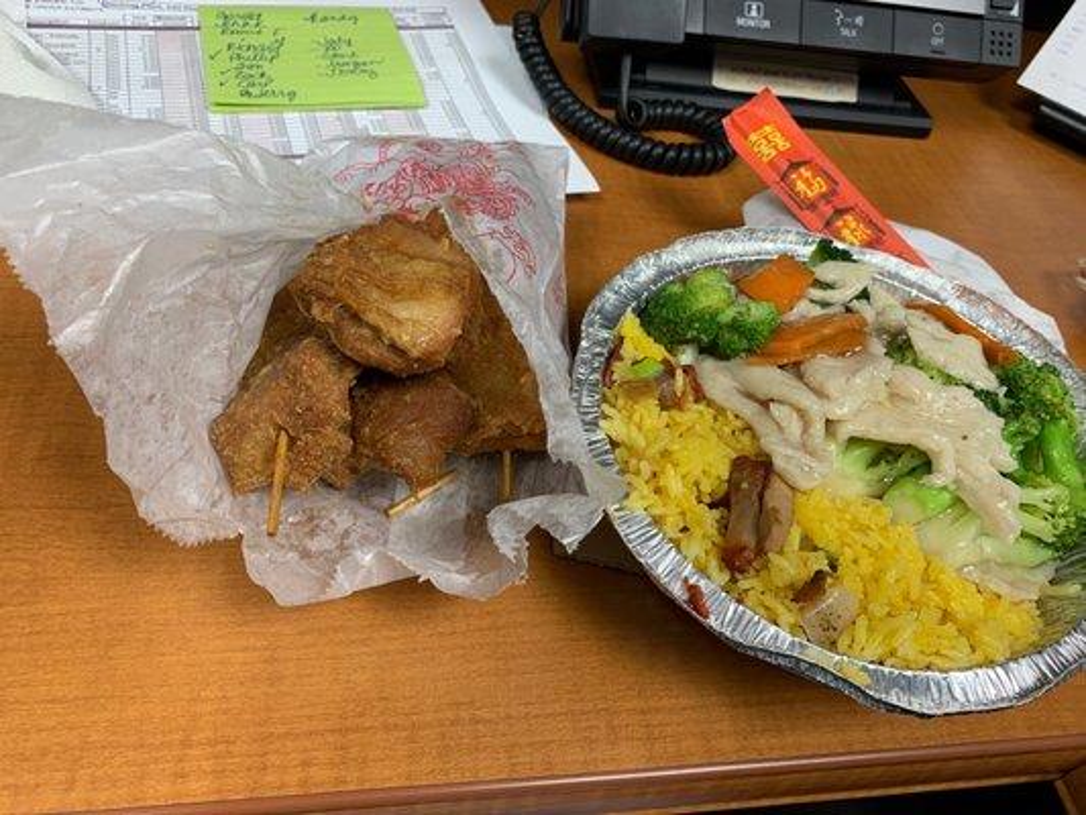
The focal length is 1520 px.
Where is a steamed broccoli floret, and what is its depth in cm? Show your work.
Pixel: (710, 316)
Opposite edges: (644, 308), (777, 324)
Size in the image = sqrt((777 - 644)**2 + (324 - 308)**2) = 134 px
True size ~ 5.2 cm
Distance = focal length * true size / size in the image = 1520 * 5.2 / 134 = 59.0 cm
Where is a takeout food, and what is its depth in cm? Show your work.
Pixel: (850, 459)
Opposite edges: (618, 329), (1078, 589)
Size in the image = sqrt((1078 - 618)**2 + (589 - 329)**2) = 528 px
True size ~ 19.8 cm
Distance = focal length * true size / size in the image = 1520 * 19.8 / 528 = 57.0 cm
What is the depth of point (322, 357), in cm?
53.0
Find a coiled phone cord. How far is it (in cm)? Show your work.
Pixel: (628, 117)
Opposite edges: (514, 41), (722, 168)
Size in the image = sqrt((722 - 514)**2 + (168 - 41)**2) = 244 px
True size ~ 12.0 cm
Distance = focal length * true size / size in the image = 1520 * 12.0 / 244 = 74.8 cm
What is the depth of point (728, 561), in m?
0.54
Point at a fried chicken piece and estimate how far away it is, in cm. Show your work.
Pixel: (390, 292)
Opposite edges: (288, 288), (473, 296)
Size in the image = sqrt((473 - 288)**2 + (296 - 288)**2) = 185 px
True size ~ 6.4 cm
Distance = focal length * true size / size in the image = 1520 * 6.4 / 185 = 52.6 cm
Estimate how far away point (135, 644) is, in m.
0.51
